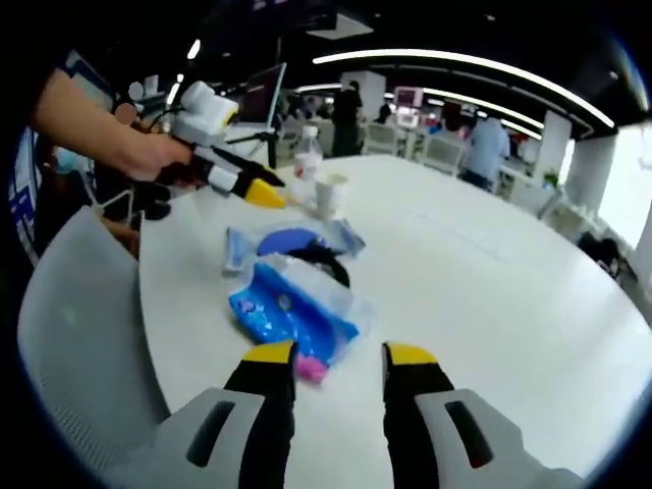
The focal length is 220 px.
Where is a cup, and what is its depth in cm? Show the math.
Position in the image: (336, 194)
Opposite edges: (316, 196), (345, 196)
Size in the image = 345 - 316 = 29 px
True size ≈ 5.6 cm
Depth = focal length · true size / size in the image = 220 · 5.6 / 29 = 42.5 cm
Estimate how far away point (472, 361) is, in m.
0.195
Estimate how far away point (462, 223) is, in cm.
48.5
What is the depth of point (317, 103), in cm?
425.3
